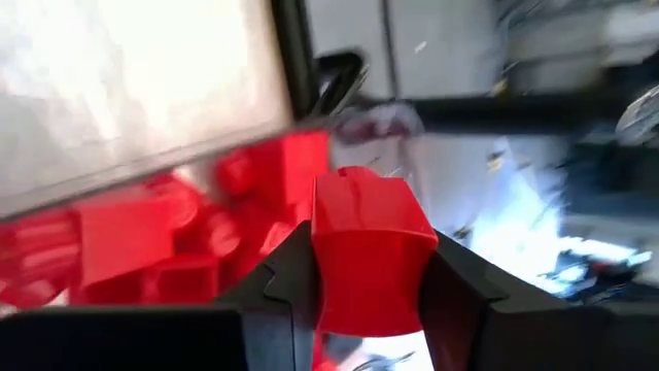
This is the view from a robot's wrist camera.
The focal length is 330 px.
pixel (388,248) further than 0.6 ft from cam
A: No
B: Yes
A
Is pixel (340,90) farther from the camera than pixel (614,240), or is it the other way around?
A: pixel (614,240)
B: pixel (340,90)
A
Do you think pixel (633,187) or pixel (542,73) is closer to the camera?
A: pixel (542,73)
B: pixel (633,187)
A
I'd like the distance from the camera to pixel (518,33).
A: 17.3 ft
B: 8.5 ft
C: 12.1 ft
B
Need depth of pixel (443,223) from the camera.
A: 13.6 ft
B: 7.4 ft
B
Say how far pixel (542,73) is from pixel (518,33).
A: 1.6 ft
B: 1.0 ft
A
